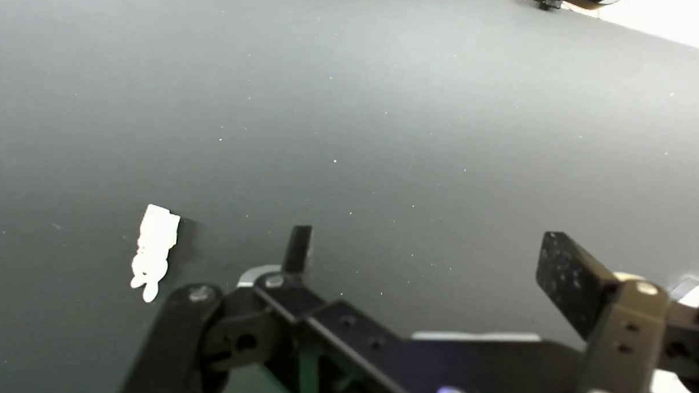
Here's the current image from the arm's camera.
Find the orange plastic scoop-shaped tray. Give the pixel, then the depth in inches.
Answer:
I can't see the orange plastic scoop-shaped tray here.
Tell me the distance between the camera and the bunny toy at (154, 241).
Answer:
17.2 in
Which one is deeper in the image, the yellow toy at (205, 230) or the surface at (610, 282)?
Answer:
I can't tell, because I don't see any yellow toy.
Estimate how far from the lens the surface at (231, 83) is.
Answer:
17.0 in
If I drew a straight line from the surface at (426, 119) to the surface at (237, 164), how long would it be?
Answer:
8.2 in
